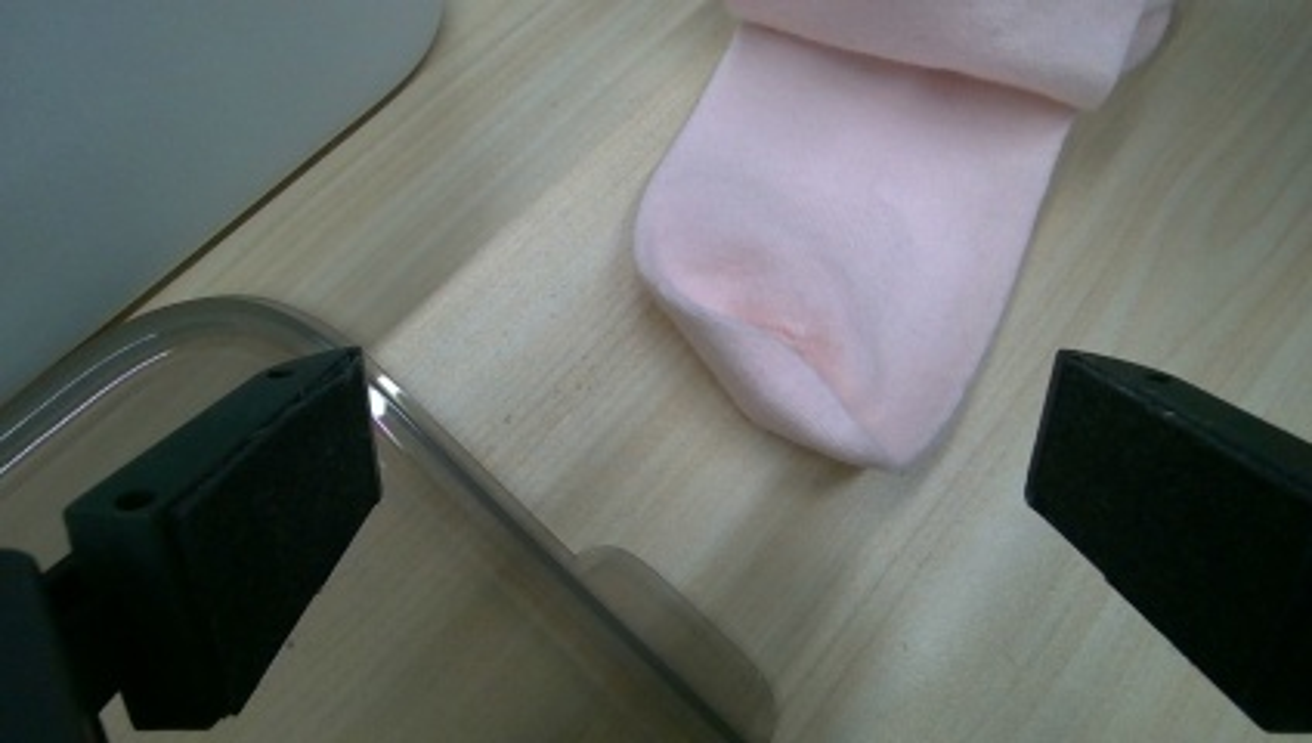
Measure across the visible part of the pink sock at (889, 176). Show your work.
Real span ~ 8.3 cm
Edge pixels: (712, 79), (1023, 250)
Span in pixels = sqrt((1023 - 712)**2 + (250 - 79)**2) = 355 px
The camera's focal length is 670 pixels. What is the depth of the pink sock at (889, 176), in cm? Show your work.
Distance from the camera = focal length * real span / span in pixels = 670 * 8.3 / 355 = 15.7 cm
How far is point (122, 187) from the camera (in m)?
0.12
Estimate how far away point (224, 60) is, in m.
0.11
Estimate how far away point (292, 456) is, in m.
0.07
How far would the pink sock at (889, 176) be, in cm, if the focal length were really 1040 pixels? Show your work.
Distance from the camera = focal length * real span / span in pixels = 1040 * 8.3 / 355 = 24.3 cm
